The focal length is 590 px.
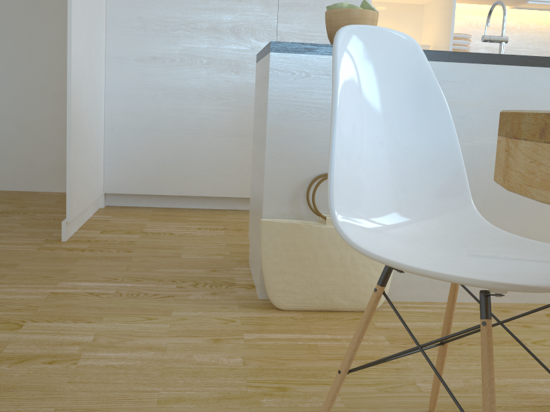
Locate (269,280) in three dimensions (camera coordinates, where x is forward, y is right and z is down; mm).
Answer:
(2099, -19, 260)

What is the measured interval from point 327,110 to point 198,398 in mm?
1124

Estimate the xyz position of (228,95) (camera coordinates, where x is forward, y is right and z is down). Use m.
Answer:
(3.86, -0.30, -0.73)

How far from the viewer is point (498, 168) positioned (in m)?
0.54

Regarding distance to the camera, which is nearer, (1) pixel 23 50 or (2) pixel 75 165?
(2) pixel 75 165

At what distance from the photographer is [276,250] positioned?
2.08 meters

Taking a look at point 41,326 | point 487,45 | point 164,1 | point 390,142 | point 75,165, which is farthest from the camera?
point 487,45

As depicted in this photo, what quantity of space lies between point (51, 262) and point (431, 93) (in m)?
1.89

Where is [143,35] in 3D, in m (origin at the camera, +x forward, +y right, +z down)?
(3.73, -0.85, -1.09)

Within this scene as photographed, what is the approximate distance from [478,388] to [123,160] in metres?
2.82

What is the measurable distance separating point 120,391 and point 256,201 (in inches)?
43.1

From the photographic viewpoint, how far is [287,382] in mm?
1580

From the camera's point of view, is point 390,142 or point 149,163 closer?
point 390,142

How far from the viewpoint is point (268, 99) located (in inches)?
83.1

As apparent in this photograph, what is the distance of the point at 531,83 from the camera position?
2212 mm

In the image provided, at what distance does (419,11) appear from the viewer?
4.48 metres

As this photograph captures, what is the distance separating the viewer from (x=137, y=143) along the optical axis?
3841 millimetres

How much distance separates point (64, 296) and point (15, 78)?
2.70m

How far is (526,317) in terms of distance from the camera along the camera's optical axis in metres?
2.20

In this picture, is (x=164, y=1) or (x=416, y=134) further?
(x=164, y=1)

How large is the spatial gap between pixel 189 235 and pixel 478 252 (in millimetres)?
2214

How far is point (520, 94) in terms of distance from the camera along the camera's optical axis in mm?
2215

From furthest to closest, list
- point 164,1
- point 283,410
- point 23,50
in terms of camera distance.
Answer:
point 23,50 > point 164,1 > point 283,410
